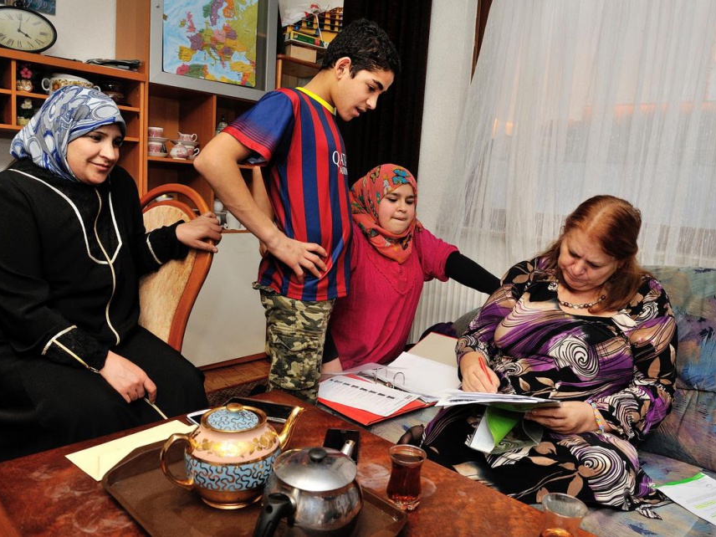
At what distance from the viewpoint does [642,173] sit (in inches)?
76.1

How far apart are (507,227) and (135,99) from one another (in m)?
1.88

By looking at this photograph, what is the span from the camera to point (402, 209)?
2008mm

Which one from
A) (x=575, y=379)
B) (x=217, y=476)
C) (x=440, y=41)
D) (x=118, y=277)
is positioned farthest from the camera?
(x=440, y=41)

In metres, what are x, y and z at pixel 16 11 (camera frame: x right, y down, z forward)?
(-1.45, -1.10, 2.34)

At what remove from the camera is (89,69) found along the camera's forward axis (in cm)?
242

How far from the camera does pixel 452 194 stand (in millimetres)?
2525

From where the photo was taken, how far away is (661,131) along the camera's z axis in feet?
6.19

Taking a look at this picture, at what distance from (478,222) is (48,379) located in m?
1.77

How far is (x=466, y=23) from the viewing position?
260cm

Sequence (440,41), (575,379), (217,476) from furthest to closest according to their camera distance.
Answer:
1. (440,41)
2. (575,379)
3. (217,476)

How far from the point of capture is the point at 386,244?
6.59ft

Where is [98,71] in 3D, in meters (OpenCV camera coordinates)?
(-1.17, -0.89, 2.46)

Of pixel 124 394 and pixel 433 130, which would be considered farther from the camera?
pixel 433 130

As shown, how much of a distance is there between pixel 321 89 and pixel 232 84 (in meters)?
1.66

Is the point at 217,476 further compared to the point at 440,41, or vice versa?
the point at 440,41

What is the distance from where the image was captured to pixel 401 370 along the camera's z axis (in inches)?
68.6

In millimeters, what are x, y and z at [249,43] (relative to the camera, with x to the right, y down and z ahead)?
(-594, -1240, 2984)

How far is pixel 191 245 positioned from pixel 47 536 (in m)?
0.96

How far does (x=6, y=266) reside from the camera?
1331 mm

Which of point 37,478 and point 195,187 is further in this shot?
point 195,187

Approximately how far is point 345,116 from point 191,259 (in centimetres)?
62

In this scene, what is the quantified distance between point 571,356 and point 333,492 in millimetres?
840
